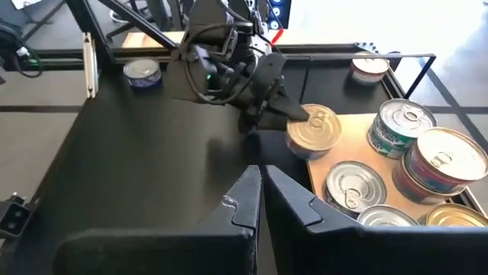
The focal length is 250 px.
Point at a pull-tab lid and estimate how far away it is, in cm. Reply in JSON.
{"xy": [407, 118], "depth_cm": 39.5}
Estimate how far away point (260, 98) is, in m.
0.363
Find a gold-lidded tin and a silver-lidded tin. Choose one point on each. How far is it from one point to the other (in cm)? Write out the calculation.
Gold-lidded tin: at (450, 214), depth ≈ 29.7 cm
Silver-lidded tin: at (142, 75), depth ≈ 59.5 cm
Offset across the image ≈ 54.7 cm
Depth offset = 59.5 − 29.7 = 29.8 cm
Straight-line distance = √(offset across the image² + depth offset²) = √(54.7² + 29.8²) = 62.3 cm
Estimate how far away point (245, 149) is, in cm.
49.1
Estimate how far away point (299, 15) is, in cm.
249.9
